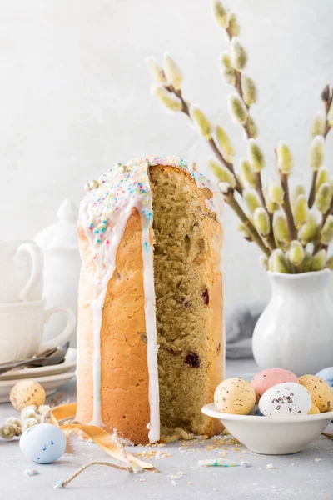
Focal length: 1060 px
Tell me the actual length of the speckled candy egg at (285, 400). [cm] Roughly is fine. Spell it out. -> Three centimetres
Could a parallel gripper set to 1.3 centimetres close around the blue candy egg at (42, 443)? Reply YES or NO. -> NO
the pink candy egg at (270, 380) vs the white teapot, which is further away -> The white teapot
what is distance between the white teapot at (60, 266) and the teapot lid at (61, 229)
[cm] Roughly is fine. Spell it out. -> Four centimetres
